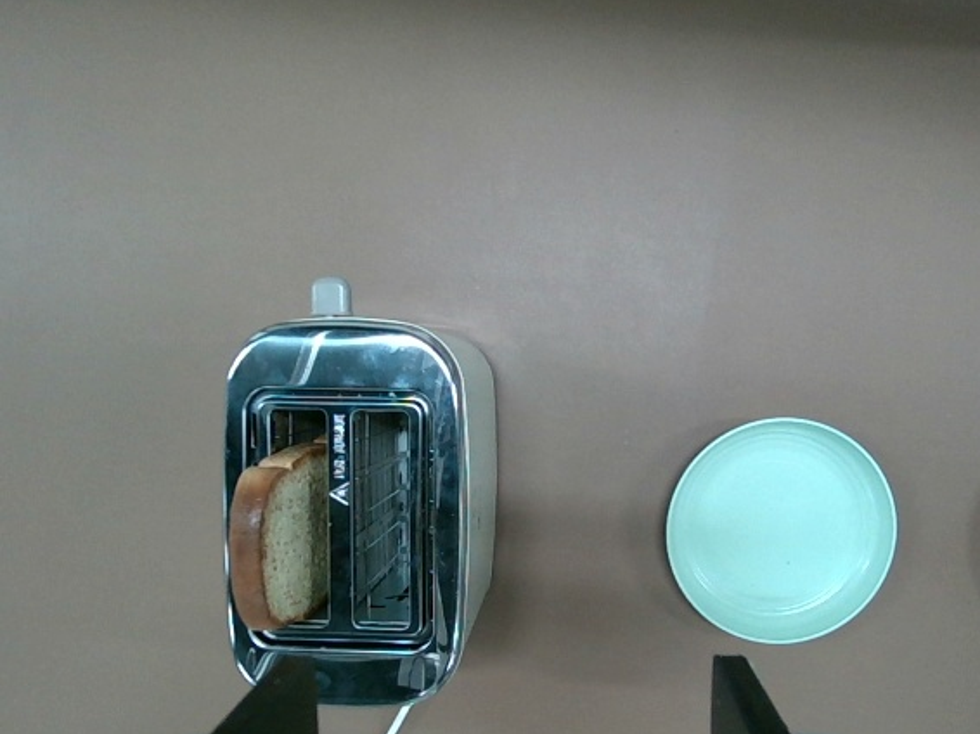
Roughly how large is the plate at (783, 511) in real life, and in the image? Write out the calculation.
Real size ≈ 19.7 cm
Opposite edges: (667, 530), (896, 530)
Apparent size = 896 - 667 = 229 px
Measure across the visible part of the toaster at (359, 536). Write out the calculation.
Real size ≈ 24.4 cm
Opposite edges: (356, 704), (363, 319)
Apparent size = sqrt((363 - 356)^2 + (704 - 319)^2) = 385 px
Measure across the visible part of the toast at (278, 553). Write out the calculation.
Real size ≈ 10.2 cm
Opposite edges: (278, 452), (278, 627)
Apparent size = 627 - 452 = 175 px
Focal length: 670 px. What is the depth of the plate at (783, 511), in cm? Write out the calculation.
Depth = focal length * real size / apparent size = 670 * 19.7 / 229 = 57.6 cm
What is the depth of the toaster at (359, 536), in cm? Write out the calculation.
Depth = focal length * real size / apparent size = 670 * 24.4 / 385 = 42.5 cm
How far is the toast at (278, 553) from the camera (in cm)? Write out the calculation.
Depth = focal length * real size / apparent size = 670 * 10.2 / 175 = 39.1 cm
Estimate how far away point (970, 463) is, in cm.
58.5
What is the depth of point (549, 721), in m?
0.61
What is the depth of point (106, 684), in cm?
62.0
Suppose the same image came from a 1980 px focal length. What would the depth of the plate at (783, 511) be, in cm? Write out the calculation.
Depth = focal length * real size / apparent size = 1980 * 19.7 / 229 = 170.3 cm
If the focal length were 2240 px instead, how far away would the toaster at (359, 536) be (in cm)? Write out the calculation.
Depth = focal length * real size / apparent size = 2240 * 24.4 / 385 = 142.0 cm
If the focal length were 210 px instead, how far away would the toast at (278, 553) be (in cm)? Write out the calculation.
Depth = focal length * real size / apparent size = 210 * 10.2 / 175 = 12.2 cm
